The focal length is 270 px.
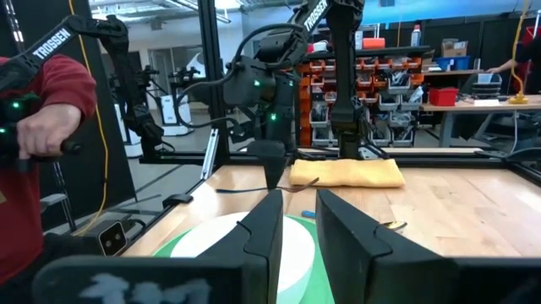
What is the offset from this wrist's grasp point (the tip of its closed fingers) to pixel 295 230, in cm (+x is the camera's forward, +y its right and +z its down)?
(21.8, 1.8, 7.3)

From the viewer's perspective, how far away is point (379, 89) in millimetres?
2143

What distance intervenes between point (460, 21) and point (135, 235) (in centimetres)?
468.2

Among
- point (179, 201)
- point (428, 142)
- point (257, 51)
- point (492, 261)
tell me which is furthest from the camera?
point (428, 142)

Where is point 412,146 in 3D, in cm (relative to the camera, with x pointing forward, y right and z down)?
(217.7, 111.9, -5.6)

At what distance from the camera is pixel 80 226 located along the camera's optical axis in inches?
83.46

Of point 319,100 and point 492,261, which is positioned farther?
point 319,100

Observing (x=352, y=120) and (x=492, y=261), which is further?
(x=352, y=120)

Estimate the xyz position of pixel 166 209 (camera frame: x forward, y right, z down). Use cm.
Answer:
(54.8, -21.2, 11.3)

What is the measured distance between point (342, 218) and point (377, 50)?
7.501 ft

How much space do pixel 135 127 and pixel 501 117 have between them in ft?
9.900

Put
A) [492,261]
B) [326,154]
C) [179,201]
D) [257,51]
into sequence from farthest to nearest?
1. [326,154]
2. [179,201]
3. [257,51]
4. [492,261]

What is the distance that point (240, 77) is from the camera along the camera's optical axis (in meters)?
0.420

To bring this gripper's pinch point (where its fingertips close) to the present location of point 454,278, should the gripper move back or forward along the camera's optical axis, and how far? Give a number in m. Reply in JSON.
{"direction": "back", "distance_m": 0.074}

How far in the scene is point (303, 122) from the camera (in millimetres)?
2612

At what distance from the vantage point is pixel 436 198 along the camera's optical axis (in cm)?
52.6

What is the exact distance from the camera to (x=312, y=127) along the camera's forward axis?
2494 millimetres

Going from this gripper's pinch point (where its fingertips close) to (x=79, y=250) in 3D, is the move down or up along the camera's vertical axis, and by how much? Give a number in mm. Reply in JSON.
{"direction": "down", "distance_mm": 120}

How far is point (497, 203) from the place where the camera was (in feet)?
1.625

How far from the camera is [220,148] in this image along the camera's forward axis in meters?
0.777

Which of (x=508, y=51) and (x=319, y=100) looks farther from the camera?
(x=508, y=51)

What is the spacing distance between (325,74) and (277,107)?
6.587ft

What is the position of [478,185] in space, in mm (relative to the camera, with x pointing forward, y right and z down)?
(572, 437, 67)

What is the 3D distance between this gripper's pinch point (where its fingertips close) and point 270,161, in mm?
378

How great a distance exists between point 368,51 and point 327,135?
0.750m

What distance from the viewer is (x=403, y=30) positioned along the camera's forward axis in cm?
382.8

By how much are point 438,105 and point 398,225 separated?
205.5cm
